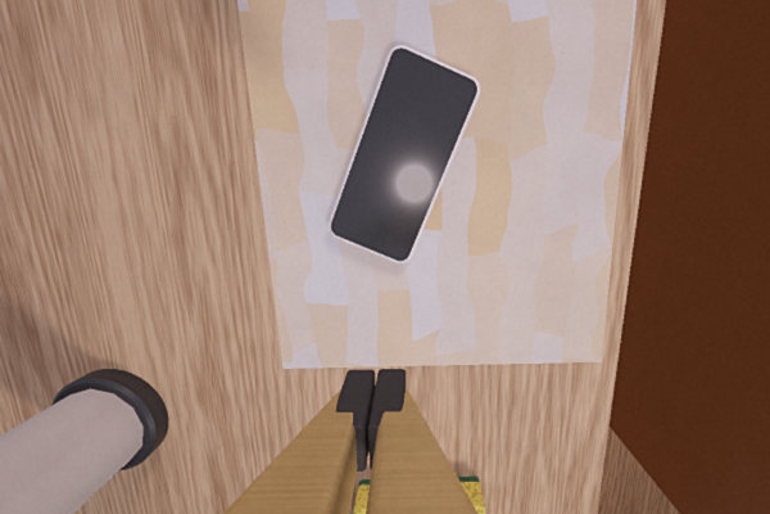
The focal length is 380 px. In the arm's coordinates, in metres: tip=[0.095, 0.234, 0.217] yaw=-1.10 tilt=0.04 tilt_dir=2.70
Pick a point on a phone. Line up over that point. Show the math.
Phone: pixel (403, 153)
Spot straight below the gripper: (402, 266)
Offset right in the picture ≈ 0.003 m
Offset up in the picture ≈ 0.084 m
Picture right, in the arm's axes = (cos(yaw), sin(yaw)) = (cos(-1.10), sin(-1.10)) = (0.454, -0.891)
Picture up, in the arm's axes = (-sin(yaw), cos(yaw)) = (0.891, 0.454)
Move = offset right × picture right + offset up × picture up = 0.003 × (0.454, -0.891) + 0.084 × (0.891, 0.454) = (0.076, 0.035) m
Target = tip + move = (0.095, 0.234) + (0.076, 0.035) = (0.171, 0.269) m
Length of the move = √(0.076² + 0.035²) = 0.084 m
Lined up before the move (within 0.02 m)? 0.084 ≥ 0.02, so no
